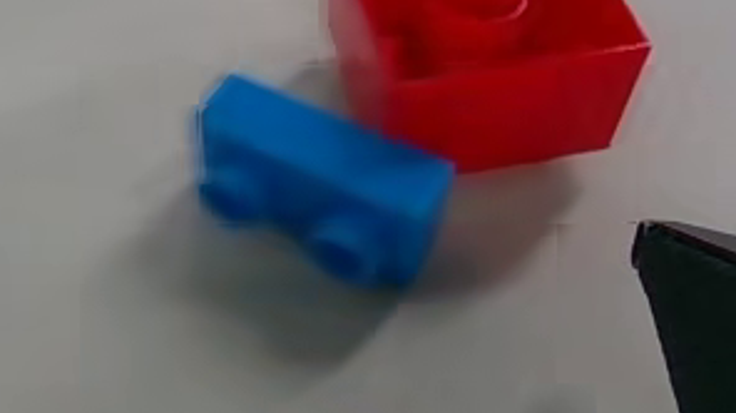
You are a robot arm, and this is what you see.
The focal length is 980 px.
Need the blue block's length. 3.2 centimeters
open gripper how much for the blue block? 1.7 centimeters
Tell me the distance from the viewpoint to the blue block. 11.9 centimeters
